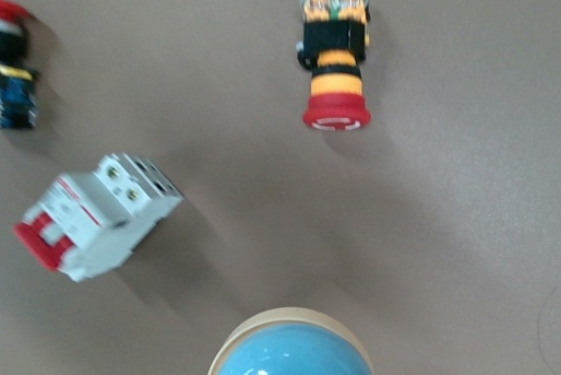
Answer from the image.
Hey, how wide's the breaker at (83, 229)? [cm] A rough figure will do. 9
